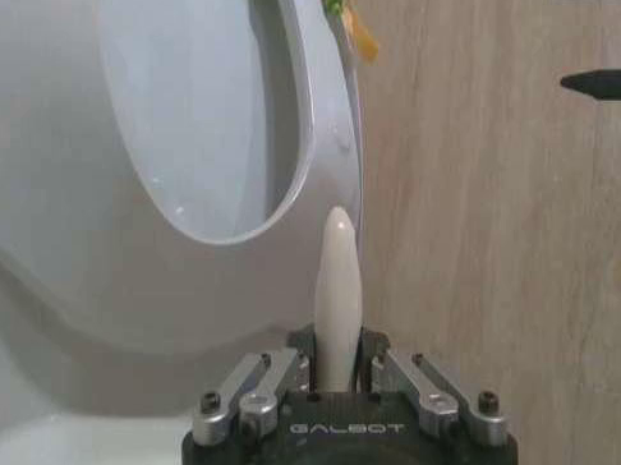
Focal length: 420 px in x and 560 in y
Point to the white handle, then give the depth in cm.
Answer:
(337, 293), 18 cm
